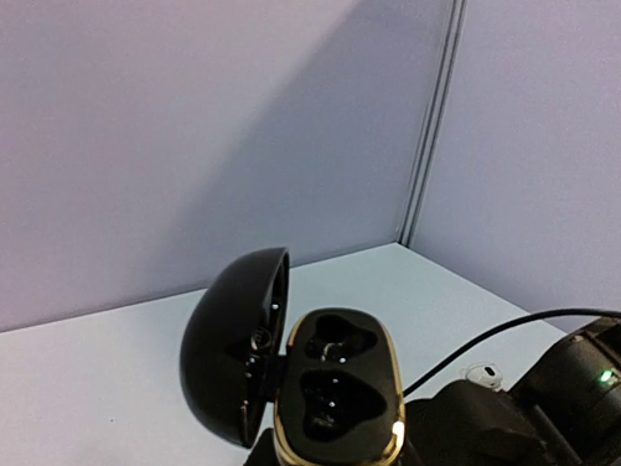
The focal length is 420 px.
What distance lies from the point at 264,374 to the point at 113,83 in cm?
49.3

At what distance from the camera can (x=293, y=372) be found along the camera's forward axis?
0.079 meters

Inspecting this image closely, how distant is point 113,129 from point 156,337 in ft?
0.919

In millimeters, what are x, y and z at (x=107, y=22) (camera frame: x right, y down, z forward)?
(-245, -248, 421)

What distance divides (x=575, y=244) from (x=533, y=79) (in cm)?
35.1

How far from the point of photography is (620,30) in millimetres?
589

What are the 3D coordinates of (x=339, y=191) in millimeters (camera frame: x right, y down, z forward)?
(56, -81, 821)

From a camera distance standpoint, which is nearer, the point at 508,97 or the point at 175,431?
the point at 175,431

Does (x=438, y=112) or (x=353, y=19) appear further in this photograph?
(x=438, y=112)

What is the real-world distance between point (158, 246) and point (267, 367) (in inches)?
21.99

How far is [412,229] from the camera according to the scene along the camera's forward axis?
40.73 inches

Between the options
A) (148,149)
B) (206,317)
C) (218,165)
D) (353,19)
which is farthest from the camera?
(353,19)

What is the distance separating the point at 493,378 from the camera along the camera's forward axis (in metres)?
0.538

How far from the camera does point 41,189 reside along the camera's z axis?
1.471 feet

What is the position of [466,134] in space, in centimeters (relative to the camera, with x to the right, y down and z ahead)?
(35.0, -22.2, 88.8)

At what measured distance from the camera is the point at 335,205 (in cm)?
83.0

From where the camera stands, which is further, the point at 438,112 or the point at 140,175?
the point at 438,112

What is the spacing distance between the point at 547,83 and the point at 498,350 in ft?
1.760

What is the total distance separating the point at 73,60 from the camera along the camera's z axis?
414 millimetres

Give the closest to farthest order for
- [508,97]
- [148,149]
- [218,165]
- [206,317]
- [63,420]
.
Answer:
1. [206,317]
2. [63,420]
3. [148,149]
4. [218,165]
5. [508,97]

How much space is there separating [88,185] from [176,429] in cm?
31.6

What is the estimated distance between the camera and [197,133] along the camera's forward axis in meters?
0.569

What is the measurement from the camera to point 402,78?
814 mm
